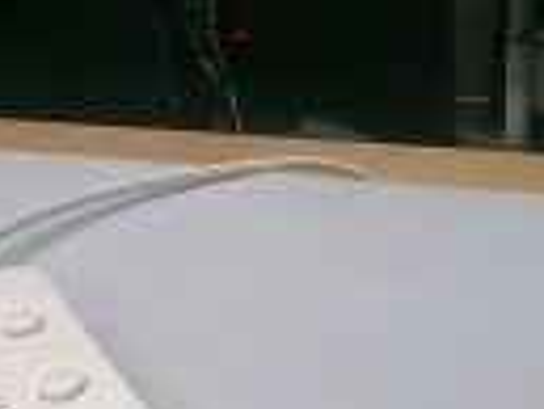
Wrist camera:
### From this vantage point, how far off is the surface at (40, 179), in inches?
19.9 in

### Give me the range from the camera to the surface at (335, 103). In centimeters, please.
227.7 cm

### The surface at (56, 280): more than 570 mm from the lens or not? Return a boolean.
False

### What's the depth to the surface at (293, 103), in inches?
94.2 in

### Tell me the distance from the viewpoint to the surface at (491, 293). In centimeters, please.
36.5 cm

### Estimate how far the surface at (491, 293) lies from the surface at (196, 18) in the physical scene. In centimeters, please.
185.3 cm

